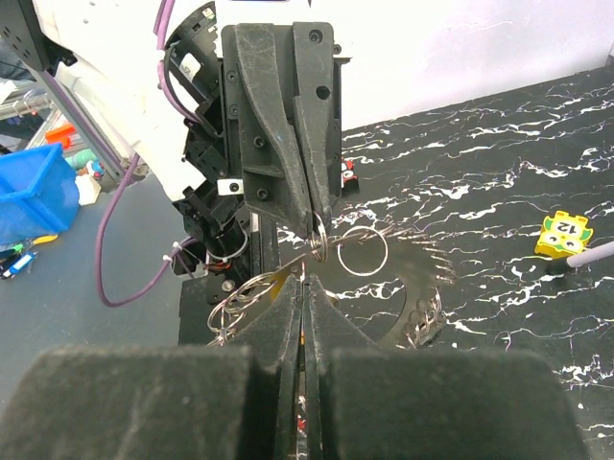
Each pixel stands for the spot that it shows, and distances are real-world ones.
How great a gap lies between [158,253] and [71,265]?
0.563ft

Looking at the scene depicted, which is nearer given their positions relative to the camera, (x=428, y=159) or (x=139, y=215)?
(x=428, y=159)

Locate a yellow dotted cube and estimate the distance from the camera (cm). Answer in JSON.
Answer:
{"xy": [566, 235], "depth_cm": 47.5}

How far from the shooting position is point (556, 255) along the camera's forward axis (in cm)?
47.1

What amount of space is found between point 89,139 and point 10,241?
264 mm

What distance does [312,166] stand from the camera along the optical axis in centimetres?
16.9

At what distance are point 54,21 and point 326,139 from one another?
324 millimetres

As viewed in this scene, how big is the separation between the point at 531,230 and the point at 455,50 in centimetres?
40.3

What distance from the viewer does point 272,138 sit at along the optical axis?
18.0 centimetres

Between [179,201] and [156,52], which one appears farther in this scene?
[179,201]

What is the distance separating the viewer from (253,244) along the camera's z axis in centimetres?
60.7

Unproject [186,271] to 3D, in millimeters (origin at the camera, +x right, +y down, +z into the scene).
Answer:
(-190, 60, 591)

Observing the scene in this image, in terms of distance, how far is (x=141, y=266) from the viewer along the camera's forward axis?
62.5 cm

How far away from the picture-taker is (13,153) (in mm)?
744

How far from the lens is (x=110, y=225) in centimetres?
71.5

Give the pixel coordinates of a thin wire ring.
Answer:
(319,241)

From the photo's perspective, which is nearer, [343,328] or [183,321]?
[343,328]

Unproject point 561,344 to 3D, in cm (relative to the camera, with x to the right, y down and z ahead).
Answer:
(27.9, 12.2, 40.9)

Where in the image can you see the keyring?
[429, 320]

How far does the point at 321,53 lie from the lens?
19.9 centimetres

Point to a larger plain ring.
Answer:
(363, 251)
